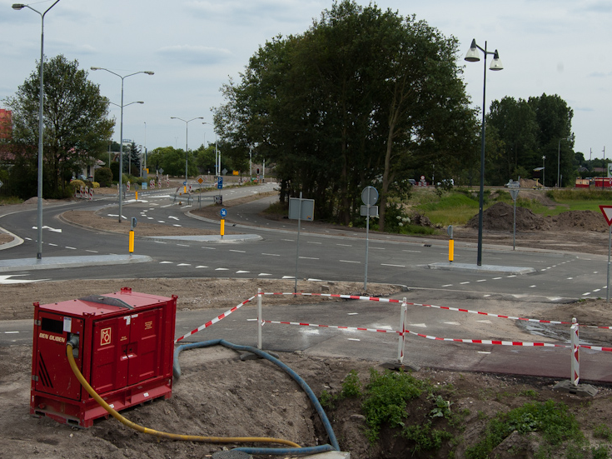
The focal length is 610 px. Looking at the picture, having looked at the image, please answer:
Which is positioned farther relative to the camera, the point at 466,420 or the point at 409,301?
the point at 409,301

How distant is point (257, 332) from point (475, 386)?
4018 millimetres

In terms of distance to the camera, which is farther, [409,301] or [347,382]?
[409,301]

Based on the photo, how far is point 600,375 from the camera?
9.87 m

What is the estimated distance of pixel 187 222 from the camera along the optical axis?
148 ft

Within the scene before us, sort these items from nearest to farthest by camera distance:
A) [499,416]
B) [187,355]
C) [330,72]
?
1. [499,416]
2. [187,355]
3. [330,72]

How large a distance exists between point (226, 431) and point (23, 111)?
2509 inches

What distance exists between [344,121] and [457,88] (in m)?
8.65

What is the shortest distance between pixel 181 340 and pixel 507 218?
44127 millimetres

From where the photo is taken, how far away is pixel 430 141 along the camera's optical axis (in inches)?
1673

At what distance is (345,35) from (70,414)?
38339 millimetres

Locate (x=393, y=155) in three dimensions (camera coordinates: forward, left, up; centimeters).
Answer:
(4328, -611, 521)

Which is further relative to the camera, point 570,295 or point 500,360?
point 570,295

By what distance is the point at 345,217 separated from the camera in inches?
1878

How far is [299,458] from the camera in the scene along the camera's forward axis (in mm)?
7521

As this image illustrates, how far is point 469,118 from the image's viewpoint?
4088 centimetres

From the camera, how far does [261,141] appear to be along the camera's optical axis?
5300 centimetres

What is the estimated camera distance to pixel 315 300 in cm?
1610

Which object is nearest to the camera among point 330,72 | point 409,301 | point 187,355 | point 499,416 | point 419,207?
point 499,416

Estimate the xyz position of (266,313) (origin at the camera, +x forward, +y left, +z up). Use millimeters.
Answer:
(14196, 907, -1934)

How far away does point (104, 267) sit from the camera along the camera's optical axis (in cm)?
2269

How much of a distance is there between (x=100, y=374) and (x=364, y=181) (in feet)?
128

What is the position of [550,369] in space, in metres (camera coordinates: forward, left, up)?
(10.18, -3.93, -2.25)
